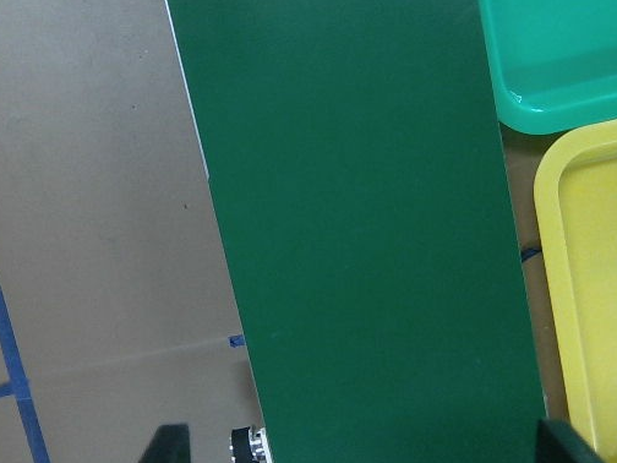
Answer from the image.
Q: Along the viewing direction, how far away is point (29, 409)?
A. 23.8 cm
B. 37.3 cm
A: B.
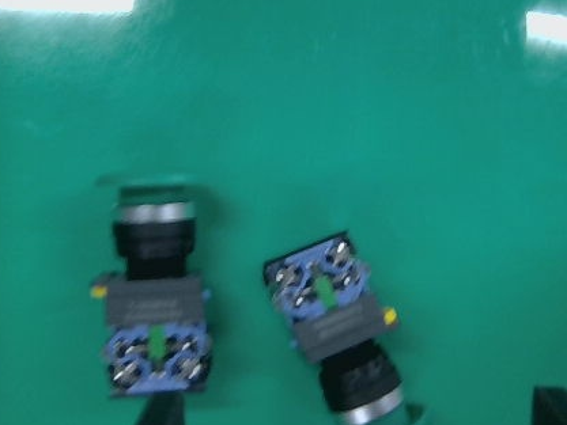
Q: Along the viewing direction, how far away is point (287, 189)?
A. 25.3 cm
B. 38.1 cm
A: A.
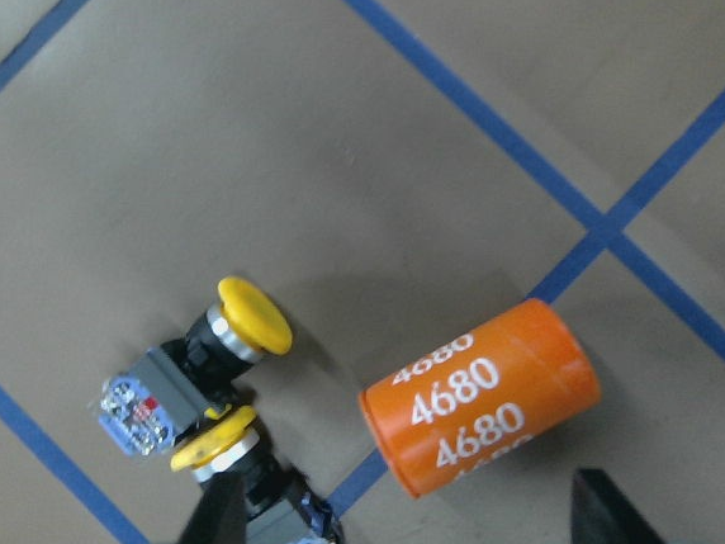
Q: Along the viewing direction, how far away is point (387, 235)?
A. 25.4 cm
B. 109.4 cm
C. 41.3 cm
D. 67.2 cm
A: A.
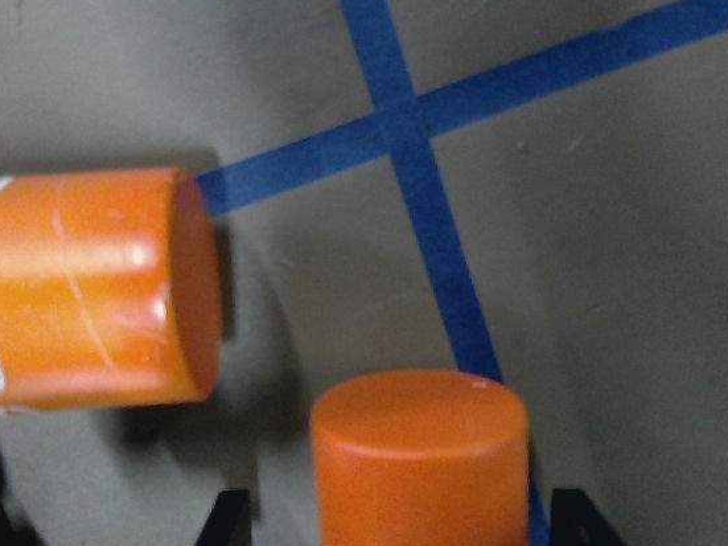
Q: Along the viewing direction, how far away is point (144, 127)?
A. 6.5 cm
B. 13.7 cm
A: B.
